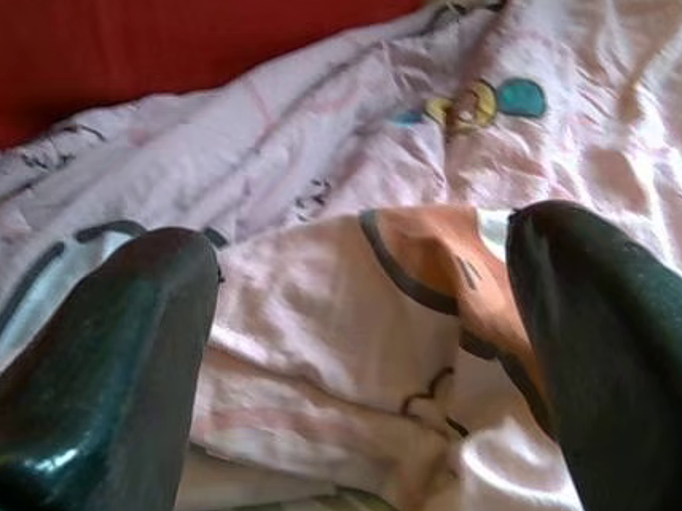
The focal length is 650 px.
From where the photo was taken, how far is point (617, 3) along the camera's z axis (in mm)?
678

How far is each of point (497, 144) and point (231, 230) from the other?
234mm

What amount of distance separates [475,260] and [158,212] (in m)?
0.229

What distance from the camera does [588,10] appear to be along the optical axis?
0.662 m

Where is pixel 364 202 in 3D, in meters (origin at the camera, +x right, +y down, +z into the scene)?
(0.017, -0.041, 0.488)

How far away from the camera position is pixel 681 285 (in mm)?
69

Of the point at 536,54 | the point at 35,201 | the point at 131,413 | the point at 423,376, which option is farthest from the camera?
the point at 536,54

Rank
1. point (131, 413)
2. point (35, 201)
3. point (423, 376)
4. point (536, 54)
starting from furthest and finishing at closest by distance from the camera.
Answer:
point (536, 54) → point (35, 201) → point (423, 376) → point (131, 413)

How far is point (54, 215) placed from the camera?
429 millimetres

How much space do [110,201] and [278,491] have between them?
226 mm

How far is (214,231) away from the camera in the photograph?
0.456 metres

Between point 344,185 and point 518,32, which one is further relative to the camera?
point 518,32

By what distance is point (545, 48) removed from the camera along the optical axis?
60.4 centimetres

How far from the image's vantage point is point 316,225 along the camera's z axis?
15.15 inches

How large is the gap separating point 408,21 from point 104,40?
0.365 metres

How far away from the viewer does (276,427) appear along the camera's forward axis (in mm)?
344

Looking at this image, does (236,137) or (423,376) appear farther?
(236,137)

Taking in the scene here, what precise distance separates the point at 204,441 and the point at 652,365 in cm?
30.9

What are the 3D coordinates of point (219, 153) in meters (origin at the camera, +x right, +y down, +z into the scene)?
(-0.095, -0.078, 0.487)

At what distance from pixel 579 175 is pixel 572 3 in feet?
0.850

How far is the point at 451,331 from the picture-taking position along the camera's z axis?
335mm

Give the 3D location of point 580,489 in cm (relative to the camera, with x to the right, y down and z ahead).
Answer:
(3.1, 3.0, 8.2)

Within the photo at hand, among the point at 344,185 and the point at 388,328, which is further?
the point at 344,185
